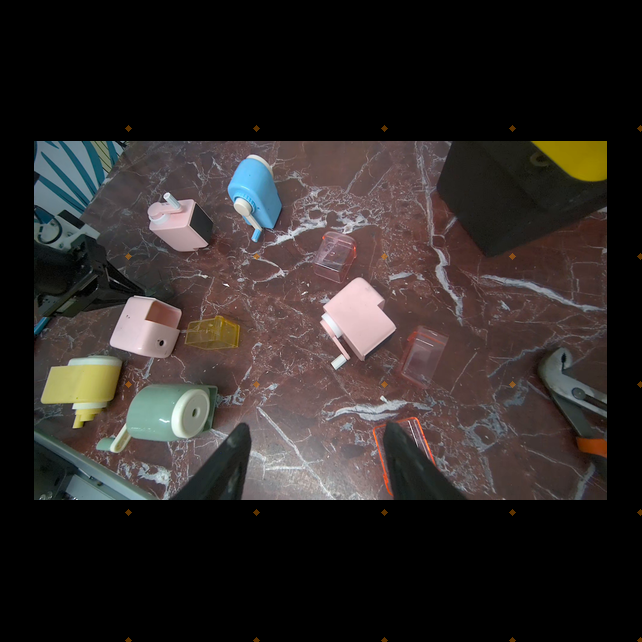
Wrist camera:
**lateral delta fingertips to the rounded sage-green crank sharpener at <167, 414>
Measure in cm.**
Left 16.0 cm.

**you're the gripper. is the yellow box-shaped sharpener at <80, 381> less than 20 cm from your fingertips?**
No.

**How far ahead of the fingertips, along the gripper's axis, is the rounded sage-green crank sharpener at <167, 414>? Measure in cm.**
8.6 cm.

